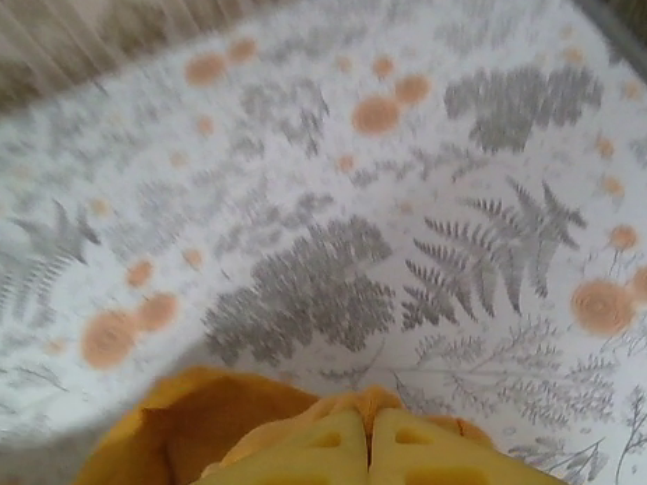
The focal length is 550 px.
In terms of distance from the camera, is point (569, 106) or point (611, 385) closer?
point (611, 385)

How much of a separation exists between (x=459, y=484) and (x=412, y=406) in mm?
305

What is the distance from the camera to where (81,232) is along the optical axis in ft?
1.572

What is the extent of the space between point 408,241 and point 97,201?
0.905 ft

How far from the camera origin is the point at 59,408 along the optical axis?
16.37 inches

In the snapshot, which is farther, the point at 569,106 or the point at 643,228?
the point at 569,106

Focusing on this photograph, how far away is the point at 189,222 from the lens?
461mm

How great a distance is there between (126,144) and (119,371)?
209mm

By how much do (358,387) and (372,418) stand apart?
0.979 ft

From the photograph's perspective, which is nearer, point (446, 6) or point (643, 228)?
point (643, 228)

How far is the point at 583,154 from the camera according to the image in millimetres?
413

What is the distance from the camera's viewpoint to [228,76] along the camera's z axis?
522mm

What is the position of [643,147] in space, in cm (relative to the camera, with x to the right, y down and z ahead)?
(25.0, -7.4, 40.6)

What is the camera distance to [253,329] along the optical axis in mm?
411

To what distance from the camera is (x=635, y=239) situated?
37.8 centimetres

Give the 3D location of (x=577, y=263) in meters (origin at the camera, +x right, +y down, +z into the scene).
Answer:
(0.183, 0.015, 0.380)

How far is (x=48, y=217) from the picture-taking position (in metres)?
0.493
